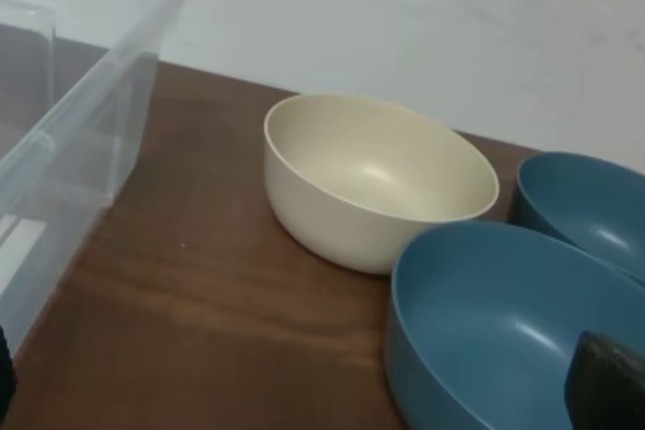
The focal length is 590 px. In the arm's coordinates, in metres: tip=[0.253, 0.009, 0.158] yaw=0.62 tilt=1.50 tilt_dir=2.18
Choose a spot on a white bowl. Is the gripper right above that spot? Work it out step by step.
White bowl: at (376, 173)
Spot straight below the gripper: below the image
Offset right in the image: about 0.102 m
Offset up in the image: about 0.357 m
Image right, in the arm's axes = (cos(yaw), sin(yaw)) = (cos(0.62), sin(0.62)) = (0.814, 0.581)
Image up, in the arm's axes = (-sin(yaw), cos(yaw)) = (-0.581, 0.814)
Move = offset right * image right + offset up * image up = 0.102 * (0.814, 0.581) + 0.357 * (-0.581, 0.814) = (-0.124, 0.350) m
Goal = tip + move = (0.253, 0.009) + (-0.124, 0.350) = (0.129, 0.359) m
Length of the move = sqrt((-0.124)^2 + 0.350^2) = 0.371 m
Lined up (within 0.02 m)? 0.371 >= 0.02, so no
